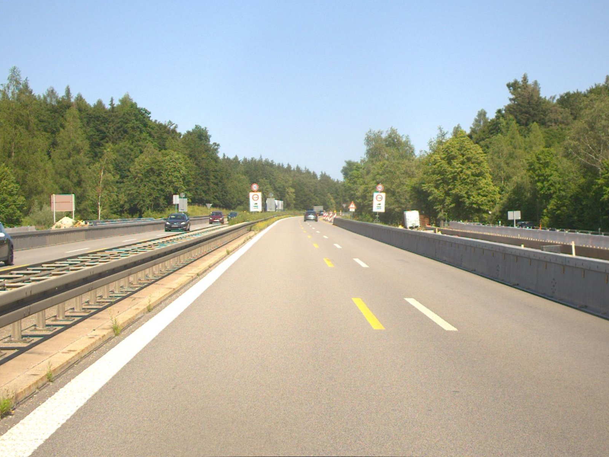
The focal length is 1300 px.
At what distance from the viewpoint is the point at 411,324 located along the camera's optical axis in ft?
55.3

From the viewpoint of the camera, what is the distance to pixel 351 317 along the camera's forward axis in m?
17.9

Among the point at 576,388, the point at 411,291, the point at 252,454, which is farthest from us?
the point at 411,291

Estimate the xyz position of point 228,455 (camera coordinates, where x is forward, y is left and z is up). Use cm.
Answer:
(786, 46, -136)

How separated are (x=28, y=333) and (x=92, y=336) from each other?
2.30 ft

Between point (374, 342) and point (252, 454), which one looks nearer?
point (252, 454)

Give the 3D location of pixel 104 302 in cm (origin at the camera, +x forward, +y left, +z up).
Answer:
(1894, 290, -106)

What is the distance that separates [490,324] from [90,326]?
5.27 meters

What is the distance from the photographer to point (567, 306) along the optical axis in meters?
20.3

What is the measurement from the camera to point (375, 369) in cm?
1204

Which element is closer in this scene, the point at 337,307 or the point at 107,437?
the point at 107,437

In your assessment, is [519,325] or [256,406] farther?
[519,325]

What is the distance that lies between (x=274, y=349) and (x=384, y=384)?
274 centimetres

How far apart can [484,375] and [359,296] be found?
10.3m

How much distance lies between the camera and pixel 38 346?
12916 mm

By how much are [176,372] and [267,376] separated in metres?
0.84

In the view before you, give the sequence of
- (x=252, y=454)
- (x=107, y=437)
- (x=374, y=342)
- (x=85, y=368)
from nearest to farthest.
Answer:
(x=252, y=454) → (x=107, y=437) → (x=85, y=368) → (x=374, y=342)

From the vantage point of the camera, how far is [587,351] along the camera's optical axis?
45.9ft

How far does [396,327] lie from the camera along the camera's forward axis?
1646cm

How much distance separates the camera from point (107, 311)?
56.9ft

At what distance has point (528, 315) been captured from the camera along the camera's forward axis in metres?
18.5

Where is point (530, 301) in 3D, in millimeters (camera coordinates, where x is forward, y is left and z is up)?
(21428, -3703, -1187)

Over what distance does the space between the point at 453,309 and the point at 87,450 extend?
11856 mm
